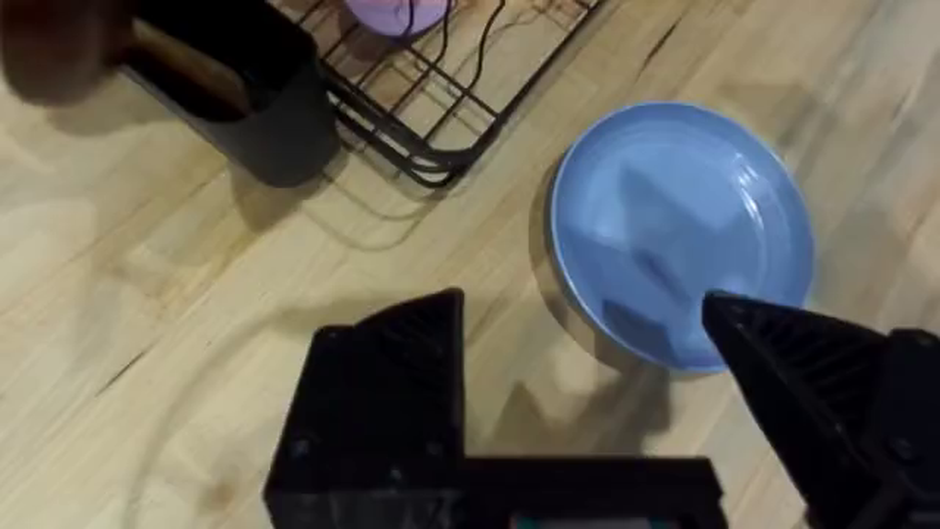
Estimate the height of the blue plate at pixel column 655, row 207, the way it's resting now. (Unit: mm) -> It stands 20 millimeters high.
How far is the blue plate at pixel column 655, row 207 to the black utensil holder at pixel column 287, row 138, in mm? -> Around 241 millimeters, point to point.
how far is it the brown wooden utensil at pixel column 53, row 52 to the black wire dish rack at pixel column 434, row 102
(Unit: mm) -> I'd say 261 millimeters.
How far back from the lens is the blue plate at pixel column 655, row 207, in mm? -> Approximately 360 millimeters.
